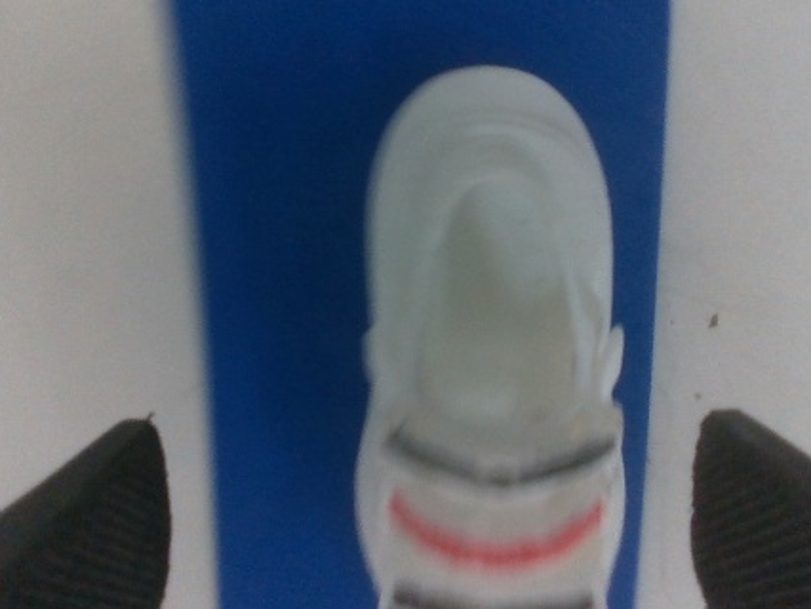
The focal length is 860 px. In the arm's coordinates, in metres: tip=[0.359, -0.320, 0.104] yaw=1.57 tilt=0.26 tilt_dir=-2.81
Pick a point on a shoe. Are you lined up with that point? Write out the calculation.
Shoe: at (495, 286)
Spot straight below the gripper: (449, 382)
Error right in the image ≈ 0.010 m
Error up in the image ≈ 0.018 m
Image right, in the arm's axes = (cos(yaw), sin(yaw)) = (cos(1.57), sin(1.57)) = (0.001, 1.000)
Image up, in the arm's axes = (-sin(yaw), cos(yaw)) = (-1.000, 0.001)
Move = error right × image right + error up × image up = 0.010 × (0.001, 1.000) + 0.018 × (-1.000, 0.001) = (-0.018, 0.010) m
Target = tip + move = (0.359, -0.320) + (-0.018, 0.010) = (0.341, -0.310) m
Distance to move = √((-0.018)² + 0.010²) = 0.021 m
Lined up (within 0.02 m)? 0.021 ≥ 0.02, so no
